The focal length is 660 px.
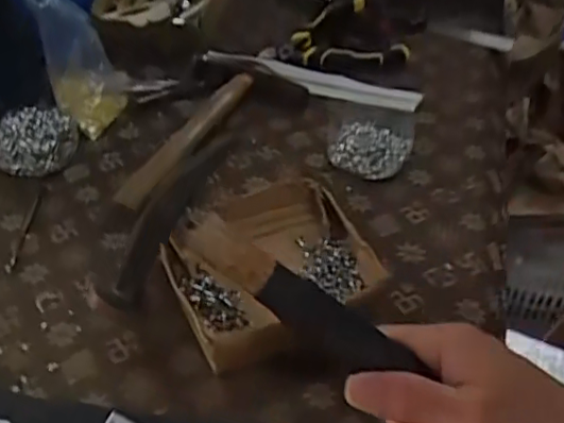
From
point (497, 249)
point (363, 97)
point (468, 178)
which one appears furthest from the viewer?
point (363, 97)

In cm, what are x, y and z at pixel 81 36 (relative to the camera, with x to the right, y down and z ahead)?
(-19.0, -16.6, 62.5)

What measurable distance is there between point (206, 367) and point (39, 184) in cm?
25.2

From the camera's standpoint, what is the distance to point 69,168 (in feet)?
1.954

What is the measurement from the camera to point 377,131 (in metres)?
0.600

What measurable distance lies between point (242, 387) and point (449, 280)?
0.574 feet

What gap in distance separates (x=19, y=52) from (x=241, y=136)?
22.6 cm

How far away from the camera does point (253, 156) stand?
606 mm

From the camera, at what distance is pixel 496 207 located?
577 mm

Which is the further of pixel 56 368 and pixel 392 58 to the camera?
pixel 392 58

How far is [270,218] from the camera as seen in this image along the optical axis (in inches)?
20.72

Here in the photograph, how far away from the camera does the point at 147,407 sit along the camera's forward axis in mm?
430

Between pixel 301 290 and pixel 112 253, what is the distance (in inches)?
8.99

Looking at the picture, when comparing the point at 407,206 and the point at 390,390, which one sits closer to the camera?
the point at 390,390

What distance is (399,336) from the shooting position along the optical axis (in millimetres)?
356

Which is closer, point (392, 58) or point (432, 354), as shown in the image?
point (432, 354)

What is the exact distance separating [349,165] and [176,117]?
7.25 inches

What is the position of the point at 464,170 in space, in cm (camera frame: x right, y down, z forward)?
(16.5, -3.7, 59.6)

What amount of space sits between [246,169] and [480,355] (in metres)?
0.322

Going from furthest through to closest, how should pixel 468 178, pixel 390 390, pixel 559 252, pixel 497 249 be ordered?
1. pixel 559 252
2. pixel 468 178
3. pixel 497 249
4. pixel 390 390

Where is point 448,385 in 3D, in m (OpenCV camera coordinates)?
(0.085, 0.088, 0.335)

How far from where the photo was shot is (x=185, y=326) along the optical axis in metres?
0.466

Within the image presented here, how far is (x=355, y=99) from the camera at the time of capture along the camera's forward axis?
689 mm
